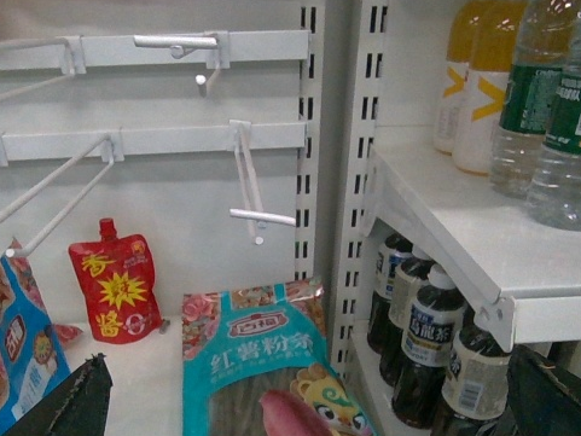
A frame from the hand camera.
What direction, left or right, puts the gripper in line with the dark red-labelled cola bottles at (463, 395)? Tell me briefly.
right

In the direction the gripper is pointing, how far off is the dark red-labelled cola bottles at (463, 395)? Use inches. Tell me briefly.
Close to 10.5 inches.

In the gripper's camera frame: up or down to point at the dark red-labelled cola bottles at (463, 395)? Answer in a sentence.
Move down in the image.

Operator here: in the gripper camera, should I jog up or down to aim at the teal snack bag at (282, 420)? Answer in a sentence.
Head down to aim at the teal snack bag at (282, 420).

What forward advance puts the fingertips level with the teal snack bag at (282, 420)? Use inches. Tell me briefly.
Roughly 10.2 inches.

